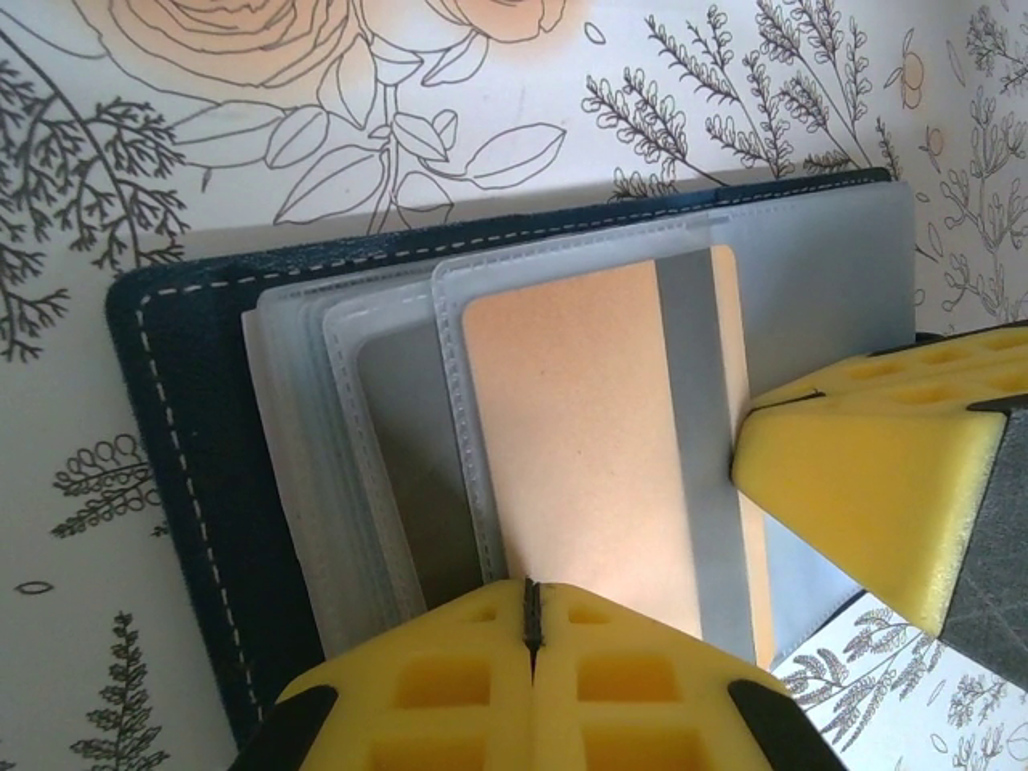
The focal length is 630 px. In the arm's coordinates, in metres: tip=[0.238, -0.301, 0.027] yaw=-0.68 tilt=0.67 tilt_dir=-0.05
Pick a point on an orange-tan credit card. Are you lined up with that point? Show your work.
Orange-tan credit card: at (595, 436)
Going straight down, the gripper lands at: (487, 586)
Offset right in the image: about 0.014 m
Offset up in the image: about 0.026 m
Image right, in the arm's axes = (cos(yaw), sin(yaw)) = (cos(-0.68), sin(-0.68)) = (0.778, -0.629)
Image up, in the arm's axes = (-sin(yaw), cos(yaw)) = (0.629, 0.778)
Move = offset right * image right + offset up * image up = 0.014 * (0.778, -0.629) + 0.026 * (0.629, 0.778) = (0.027, 0.011) m
Target = tip + move = (0.238, -0.301) + (0.027, 0.011) = (0.265, -0.290) m
Length of the move = sqrt(0.027^2 + 0.011^2) = 0.029 m
Lined up (within 0.02 m)? 0.029 >= 0.02, so no
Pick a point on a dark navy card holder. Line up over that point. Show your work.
Dark navy card holder: at (179, 436)
Going straight down, the gripper lands at: (487, 586)
Offset right in the image: about -0.044 m
Offset up in the image: about 0.030 m
Image right, in the arm's axes = (cos(yaw), sin(yaw)) = (cos(-0.68), sin(-0.68)) = (0.778, -0.629)
Image up, in the arm's axes = (-sin(yaw), cos(yaw)) = (0.629, 0.778)
Move = offset right * image right + offset up * image up = -0.044 * (0.778, -0.629) + 0.030 * (0.629, 0.778) = (-0.015, 0.051) m
Target = tip + move = (0.238, -0.301) + (-0.015, 0.051) = (0.223, -0.250) m
Length of the move = sqrt((-0.015)^2 + 0.051^2) = 0.053 m
Lined up before moving (within 0.02 m)? 0.053 >= 0.02, so no
